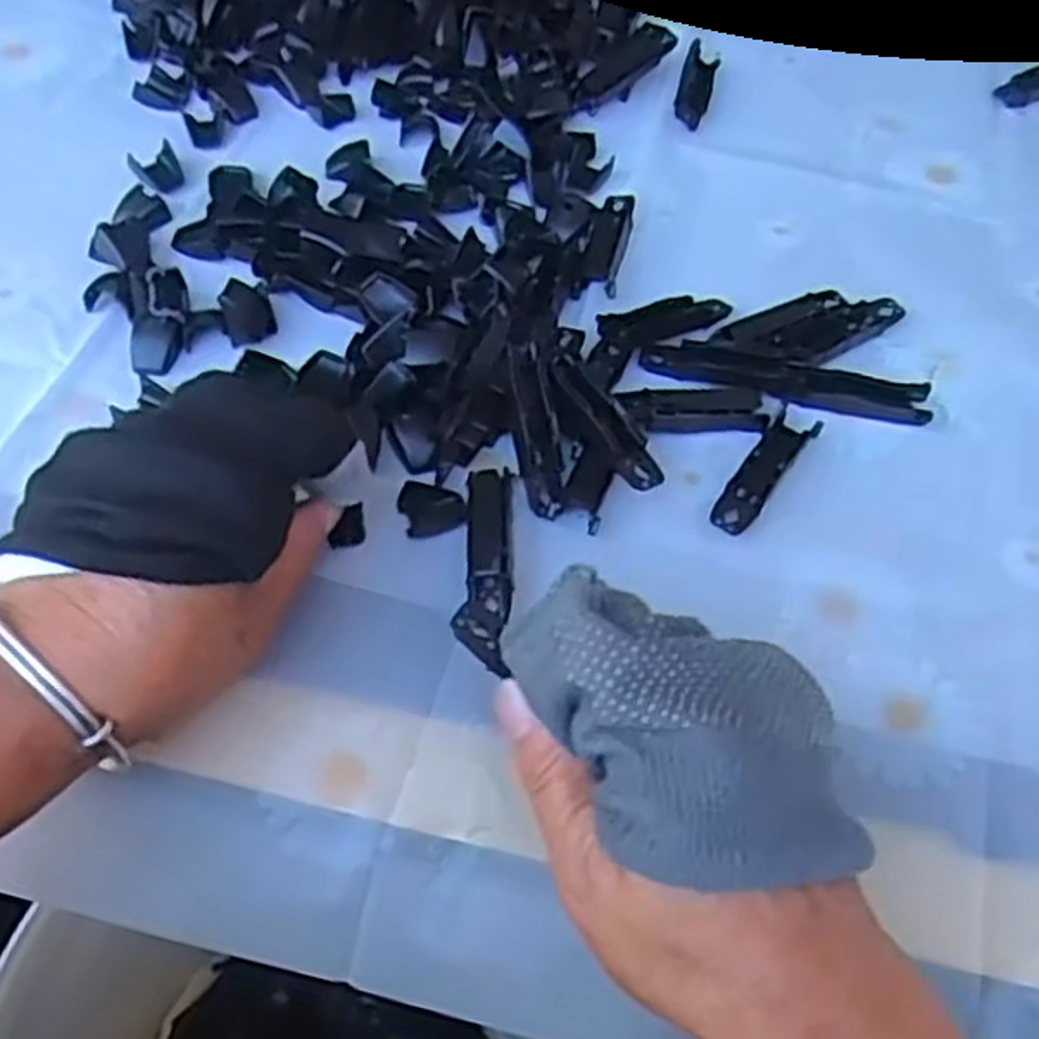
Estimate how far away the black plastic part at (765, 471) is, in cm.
40.1
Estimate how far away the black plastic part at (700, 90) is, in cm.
54.1
